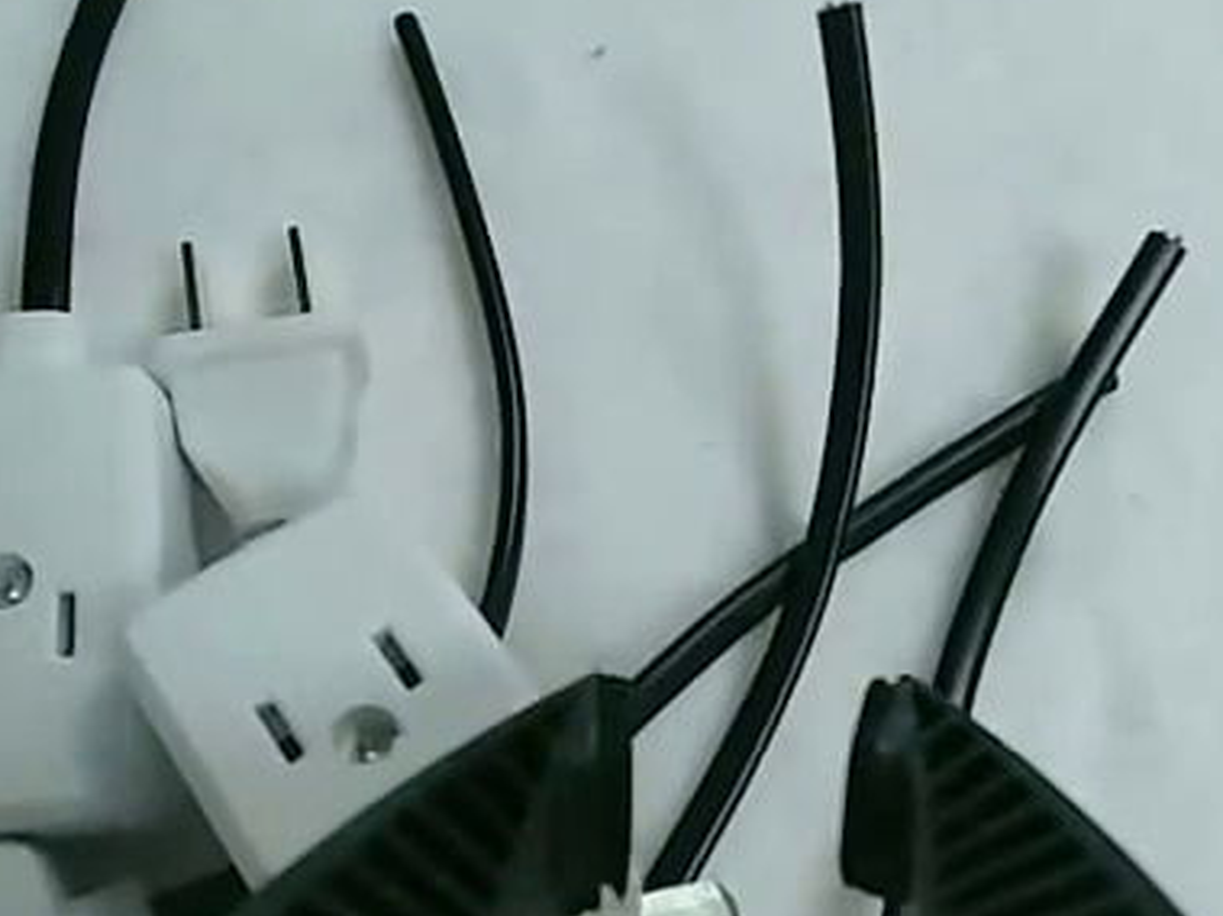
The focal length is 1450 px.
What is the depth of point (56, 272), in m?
0.17
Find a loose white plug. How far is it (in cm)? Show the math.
Position in the image: (269, 398)
Edge pixels: (172, 409), (355, 336)
Span in the image = sqrt((355 - 172)^2 + (409 - 336)^2) = 197 px
Real span ≈ 2.2 cm
Depth = focal length * real span / span in the image = 1450 * 2.2 / 197 = 16.2 cm
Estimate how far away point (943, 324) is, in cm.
19.1
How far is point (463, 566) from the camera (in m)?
0.18
